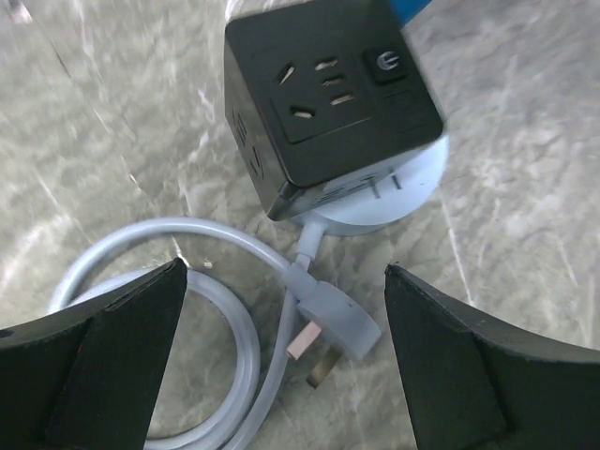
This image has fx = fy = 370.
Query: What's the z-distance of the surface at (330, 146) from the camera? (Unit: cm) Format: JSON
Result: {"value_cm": 11.2}
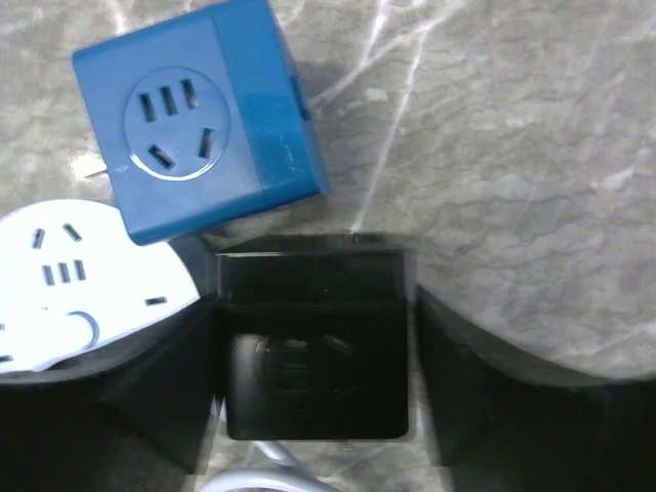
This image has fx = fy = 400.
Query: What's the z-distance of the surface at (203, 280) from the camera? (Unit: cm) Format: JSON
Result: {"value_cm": 15.7}
